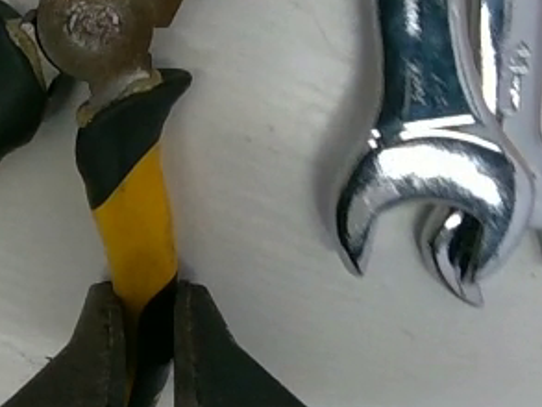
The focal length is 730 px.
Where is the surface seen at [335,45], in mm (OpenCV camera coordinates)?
(11, -27, 127)

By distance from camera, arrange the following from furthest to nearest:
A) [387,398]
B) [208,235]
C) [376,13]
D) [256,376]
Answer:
1. [387,398]
2. [208,235]
3. [376,13]
4. [256,376]

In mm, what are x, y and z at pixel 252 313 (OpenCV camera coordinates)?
(-4, 23, 152)

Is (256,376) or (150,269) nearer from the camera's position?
(256,376)

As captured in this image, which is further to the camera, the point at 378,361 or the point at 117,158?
the point at 378,361

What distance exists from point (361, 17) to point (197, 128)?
34mm

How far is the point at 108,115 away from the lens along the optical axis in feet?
0.369

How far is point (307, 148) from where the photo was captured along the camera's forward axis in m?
0.136

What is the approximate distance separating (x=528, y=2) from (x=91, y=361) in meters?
0.088

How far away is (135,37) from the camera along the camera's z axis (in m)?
0.109

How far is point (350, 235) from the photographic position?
0.136 meters

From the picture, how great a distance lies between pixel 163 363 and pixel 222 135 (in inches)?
1.82

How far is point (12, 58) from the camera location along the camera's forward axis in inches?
4.30

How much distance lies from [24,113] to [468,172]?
7.6cm

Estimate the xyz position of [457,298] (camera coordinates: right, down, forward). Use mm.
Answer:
(37, 19, 156)

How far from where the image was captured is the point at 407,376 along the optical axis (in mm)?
165

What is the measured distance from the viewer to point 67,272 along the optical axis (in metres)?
0.143

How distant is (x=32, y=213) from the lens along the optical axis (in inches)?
5.34

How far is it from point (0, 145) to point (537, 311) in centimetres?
11.3

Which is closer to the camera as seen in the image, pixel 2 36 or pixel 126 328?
pixel 2 36

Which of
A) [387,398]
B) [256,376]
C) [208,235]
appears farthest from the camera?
[387,398]

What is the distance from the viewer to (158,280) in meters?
0.131
